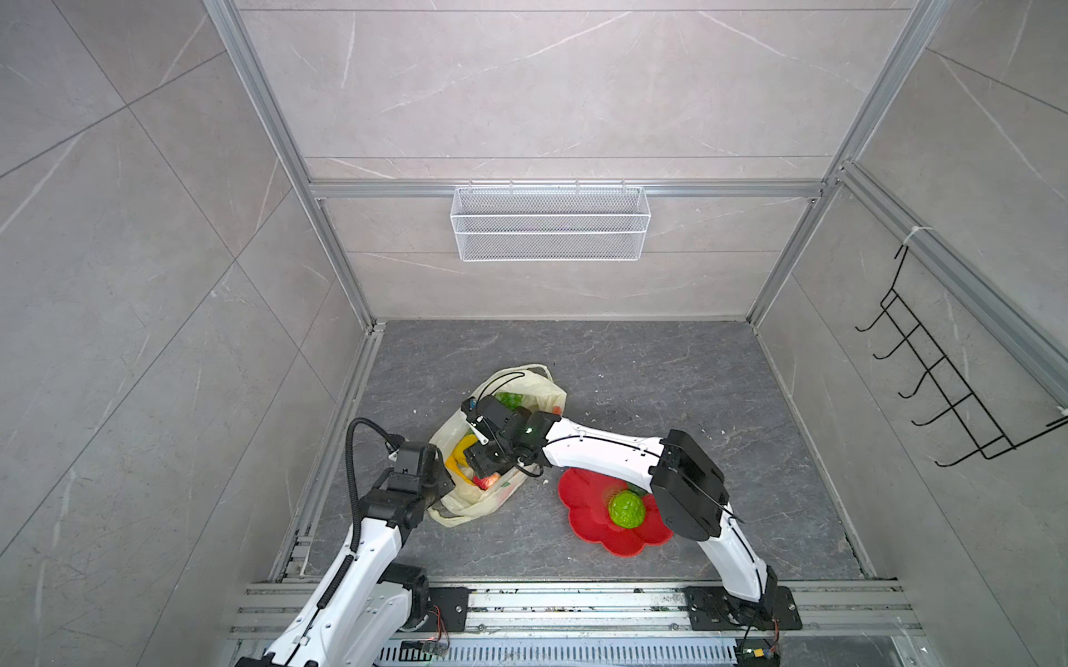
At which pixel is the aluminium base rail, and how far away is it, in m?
(490, 623), 0.741 m
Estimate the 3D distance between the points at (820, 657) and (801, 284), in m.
0.835
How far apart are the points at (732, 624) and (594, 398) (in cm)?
53.5
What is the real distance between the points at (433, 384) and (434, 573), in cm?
46.4
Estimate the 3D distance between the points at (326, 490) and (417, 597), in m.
0.389
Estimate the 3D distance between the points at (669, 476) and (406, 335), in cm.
92.0
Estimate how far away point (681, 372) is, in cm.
110.9
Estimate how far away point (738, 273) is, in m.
1.144
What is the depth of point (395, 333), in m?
1.203
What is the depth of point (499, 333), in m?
1.202
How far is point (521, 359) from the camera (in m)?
1.138
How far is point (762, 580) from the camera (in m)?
0.637
